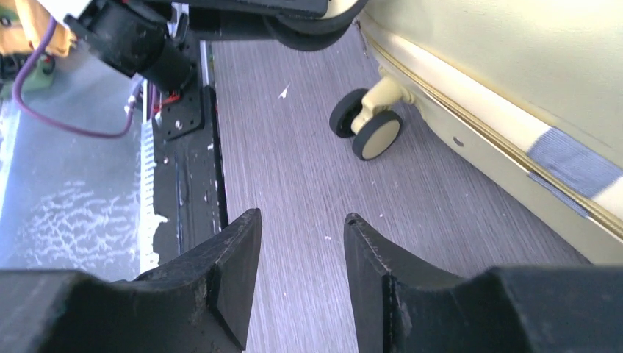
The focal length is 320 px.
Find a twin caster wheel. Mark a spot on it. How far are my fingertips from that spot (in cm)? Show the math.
Where the fingertips would meet: at (301, 219), depth: about 14.9 cm
Twin caster wheel: at (364, 119), depth: about 29.1 cm
Ahead = object depth - fingertip depth = 29.1 - 14.9 = 14.2 cm
Right of the fingertips: about 5.5 cm
Down from the fingertips: about -7.4 cm
Distance = sqrt(ahead^2 + right^2 + down^2) = sqrt(14.2^2 + 5.5^2 + (-7.4)^2) = 16.9 cm
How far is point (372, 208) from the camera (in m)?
0.31
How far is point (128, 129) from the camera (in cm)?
49.5
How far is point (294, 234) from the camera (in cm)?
33.6
